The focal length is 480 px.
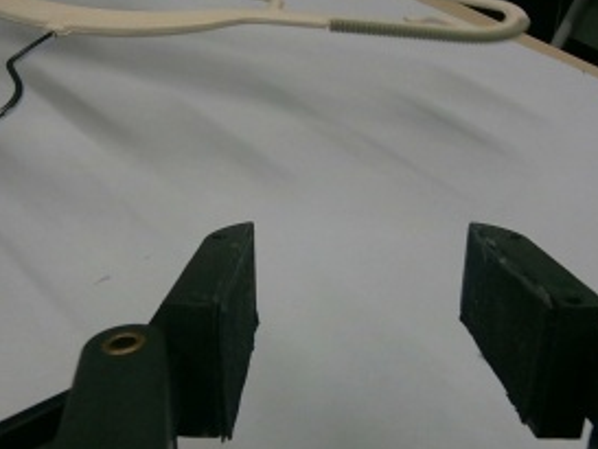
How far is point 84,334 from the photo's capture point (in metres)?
0.173

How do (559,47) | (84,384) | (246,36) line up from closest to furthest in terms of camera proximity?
(84,384)
(246,36)
(559,47)

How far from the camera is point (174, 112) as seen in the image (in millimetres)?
271

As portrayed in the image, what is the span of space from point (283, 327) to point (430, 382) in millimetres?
59

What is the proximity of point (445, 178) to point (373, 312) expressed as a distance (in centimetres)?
10.4

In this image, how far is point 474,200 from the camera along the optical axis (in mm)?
253

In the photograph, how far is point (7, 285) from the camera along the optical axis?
0.600ft

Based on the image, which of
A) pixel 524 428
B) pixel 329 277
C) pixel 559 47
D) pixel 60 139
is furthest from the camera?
pixel 559 47

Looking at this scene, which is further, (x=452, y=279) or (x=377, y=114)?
(x=377, y=114)

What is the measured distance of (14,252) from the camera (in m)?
0.194

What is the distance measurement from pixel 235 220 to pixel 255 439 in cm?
9.9

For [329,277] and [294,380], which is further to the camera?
[329,277]

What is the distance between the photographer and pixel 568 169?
0.284m

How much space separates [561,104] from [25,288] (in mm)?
353

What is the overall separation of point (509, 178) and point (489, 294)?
0.206 meters

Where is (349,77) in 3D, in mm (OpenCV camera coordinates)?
(34, -99, 322)

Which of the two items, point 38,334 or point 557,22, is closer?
point 38,334

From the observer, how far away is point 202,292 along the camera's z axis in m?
0.075

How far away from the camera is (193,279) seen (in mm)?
80

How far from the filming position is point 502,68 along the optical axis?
1.195 feet

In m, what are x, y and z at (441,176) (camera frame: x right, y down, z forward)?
(0.080, -0.027, 0.263)

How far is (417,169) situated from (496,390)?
0.420 ft

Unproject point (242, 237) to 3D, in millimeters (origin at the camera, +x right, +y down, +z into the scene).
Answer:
(-11, 3, 94)
